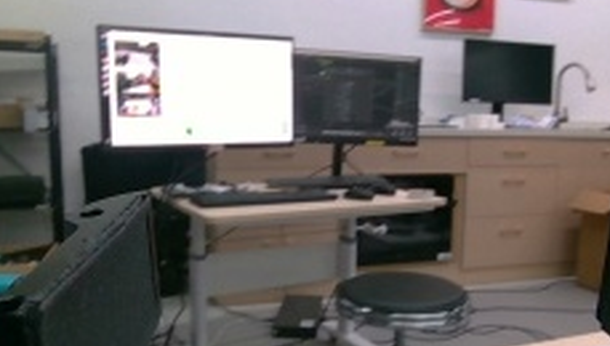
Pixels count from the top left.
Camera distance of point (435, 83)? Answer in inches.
135 inches.
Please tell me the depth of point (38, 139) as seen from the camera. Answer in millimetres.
2954 millimetres.
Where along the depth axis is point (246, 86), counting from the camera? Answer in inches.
73 inches.
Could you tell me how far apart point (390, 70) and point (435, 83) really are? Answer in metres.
1.45 metres.
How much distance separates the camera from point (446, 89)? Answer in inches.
136 inches.
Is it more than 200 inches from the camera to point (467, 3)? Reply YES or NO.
NO.
